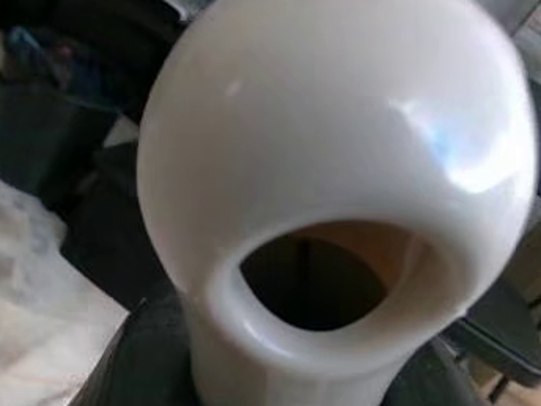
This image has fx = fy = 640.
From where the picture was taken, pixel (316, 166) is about 0.055 metres away.
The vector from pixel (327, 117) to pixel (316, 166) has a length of 0.004 metres.
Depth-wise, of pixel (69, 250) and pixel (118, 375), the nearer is pixel (118, 375).
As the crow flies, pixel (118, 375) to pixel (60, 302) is 1.128 metres.
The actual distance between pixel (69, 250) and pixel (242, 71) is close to 1.221 metres.
